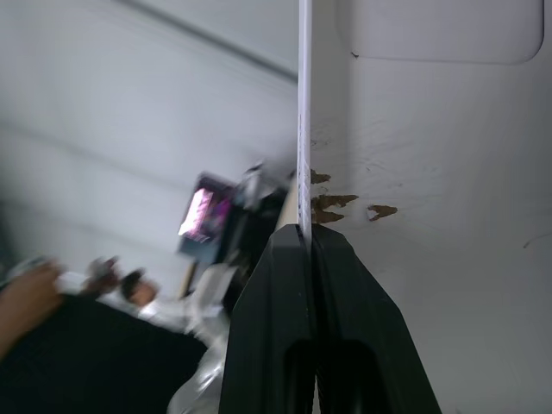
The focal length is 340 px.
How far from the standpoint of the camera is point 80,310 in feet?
2.91

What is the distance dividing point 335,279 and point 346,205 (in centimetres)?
4.8

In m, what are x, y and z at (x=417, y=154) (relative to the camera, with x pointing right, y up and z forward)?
(0.050, 0.018, 0.116)

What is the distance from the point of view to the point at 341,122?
0.385ft

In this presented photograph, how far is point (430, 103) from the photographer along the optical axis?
4.77 inches

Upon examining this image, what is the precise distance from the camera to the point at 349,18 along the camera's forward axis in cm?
12.3

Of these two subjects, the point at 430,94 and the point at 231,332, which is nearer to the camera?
the point at 231,332

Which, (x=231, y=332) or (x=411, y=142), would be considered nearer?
(x=231, y=332)

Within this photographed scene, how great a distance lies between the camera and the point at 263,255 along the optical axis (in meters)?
0.08

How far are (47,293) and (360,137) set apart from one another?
100.5cm

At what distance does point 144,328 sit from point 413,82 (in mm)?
936

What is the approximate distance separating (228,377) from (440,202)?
0.09m

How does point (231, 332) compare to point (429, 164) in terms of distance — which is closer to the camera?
point (231, 332)

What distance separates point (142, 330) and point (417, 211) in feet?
3.04

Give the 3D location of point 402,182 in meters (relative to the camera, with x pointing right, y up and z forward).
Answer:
(0.044, 0.008, 0.114)

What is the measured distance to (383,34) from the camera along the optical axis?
0.12 m

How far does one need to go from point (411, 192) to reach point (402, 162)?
1.1 cm

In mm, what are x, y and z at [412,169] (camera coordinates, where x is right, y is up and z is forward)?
(48, 13, 115)

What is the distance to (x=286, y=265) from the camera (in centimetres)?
7.2

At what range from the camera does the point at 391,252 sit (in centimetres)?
11.3

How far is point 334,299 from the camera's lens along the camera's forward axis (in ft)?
0.22
